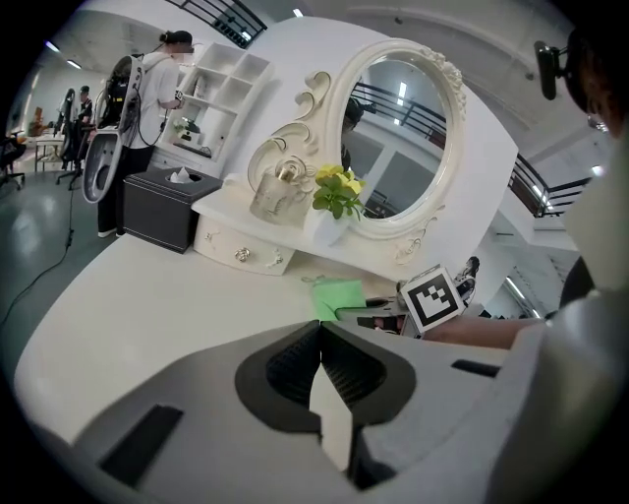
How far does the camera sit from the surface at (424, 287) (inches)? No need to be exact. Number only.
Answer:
6
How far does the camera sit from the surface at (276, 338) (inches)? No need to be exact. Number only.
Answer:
3
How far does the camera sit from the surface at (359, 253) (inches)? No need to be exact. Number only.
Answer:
18
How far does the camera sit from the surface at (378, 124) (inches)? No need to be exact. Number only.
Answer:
89
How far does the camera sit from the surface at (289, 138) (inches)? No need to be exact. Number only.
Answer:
10
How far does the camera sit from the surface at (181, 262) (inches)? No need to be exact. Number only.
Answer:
7
